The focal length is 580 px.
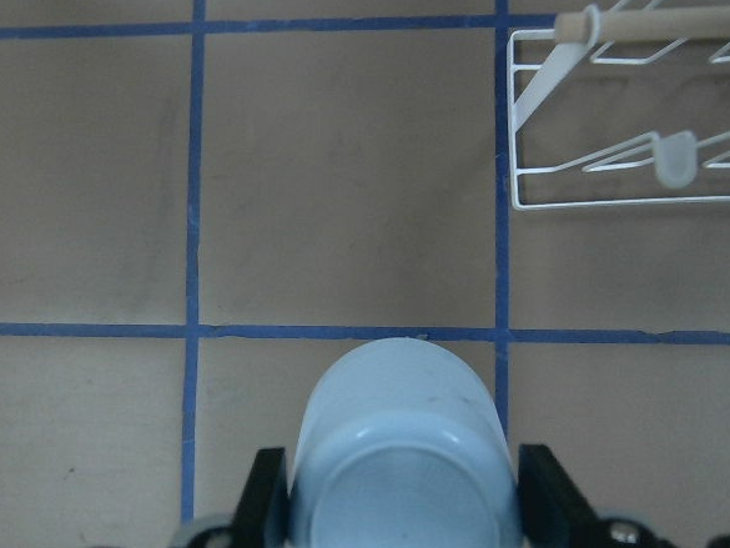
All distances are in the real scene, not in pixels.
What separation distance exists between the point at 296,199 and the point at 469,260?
0.140m

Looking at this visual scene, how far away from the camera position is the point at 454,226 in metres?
0.439

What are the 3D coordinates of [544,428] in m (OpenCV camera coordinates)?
(0.133, 0.115, 0.434)

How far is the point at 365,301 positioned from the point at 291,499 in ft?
1.042

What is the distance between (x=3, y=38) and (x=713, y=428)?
0.627 meters

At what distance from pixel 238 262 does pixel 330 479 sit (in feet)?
1.079

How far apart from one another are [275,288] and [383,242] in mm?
91

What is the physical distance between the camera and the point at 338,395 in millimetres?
160

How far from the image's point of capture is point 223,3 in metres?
0.451

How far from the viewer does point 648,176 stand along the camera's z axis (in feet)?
1.413

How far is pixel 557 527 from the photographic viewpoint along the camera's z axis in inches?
4.62

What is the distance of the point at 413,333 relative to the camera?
1.444 feet

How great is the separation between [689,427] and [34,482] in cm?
50.2

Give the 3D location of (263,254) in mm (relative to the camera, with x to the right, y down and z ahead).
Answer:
(-78, -15, 447)

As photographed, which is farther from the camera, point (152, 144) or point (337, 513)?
point (152, 144)

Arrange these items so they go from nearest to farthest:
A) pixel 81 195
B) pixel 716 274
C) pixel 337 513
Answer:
pixel 337 513 → pixel 716 274 → pixel 81 195

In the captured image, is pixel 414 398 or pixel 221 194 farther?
pixel 221 194

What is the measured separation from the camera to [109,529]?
451 mm

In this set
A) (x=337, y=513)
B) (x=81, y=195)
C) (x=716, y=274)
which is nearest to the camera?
(x=337, y=513)

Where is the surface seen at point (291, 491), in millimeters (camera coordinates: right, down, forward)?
(-16, 48, 130)

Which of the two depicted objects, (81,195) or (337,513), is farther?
(81,195)

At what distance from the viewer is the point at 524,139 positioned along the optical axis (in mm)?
436

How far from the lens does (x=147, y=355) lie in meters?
0.451
